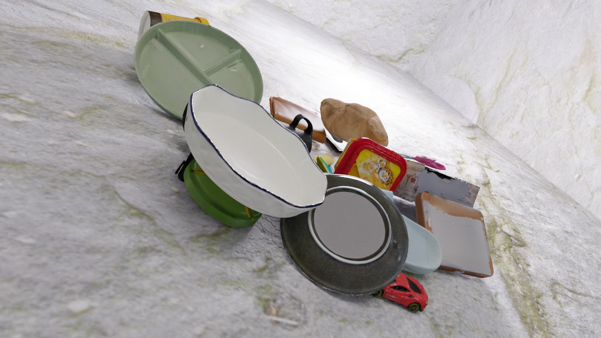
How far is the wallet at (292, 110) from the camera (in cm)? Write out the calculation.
Edges: (269, 101), (325, 133)
True size ≈ 14.5 cm
Size in the image = √((325 - 269)² + (133 - 101)²) = 64 px
Focal length ≈ 430 px
Depth = focal length × true size / size in the image = 430 × 14.5 / 64 = 97.4 cm
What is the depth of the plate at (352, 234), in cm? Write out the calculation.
Edges: (325, 175), (406, 258)
True size ≈ 15.4 cm
Size in the image = √((406 - 325)² + (258 - 175)²) = 116 px
Depth = focal length × true size / size in the image = 430 × 15.4 / 116 = 57.1 cm
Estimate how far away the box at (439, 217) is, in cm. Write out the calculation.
Edges: (410, 159), (482, 277)
True size ≈ 26.6 cm
Size in the image = √((482 - 410)² + (277 - 159)²) = 138 px
Depth = focal length × true size / size in the image = 430 × 26.6 / 138 = 82.9 cm
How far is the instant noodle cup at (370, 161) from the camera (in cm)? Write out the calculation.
Edges: (341, 153), (405, 173)
True size ≈ 12.6 cm
Size in the image = √((405 - 341)² + (173 - 153)²) = 67 px
Depth = focal length × true size / size in the image = 430 × 12.6 / 67 = 80.9 cm
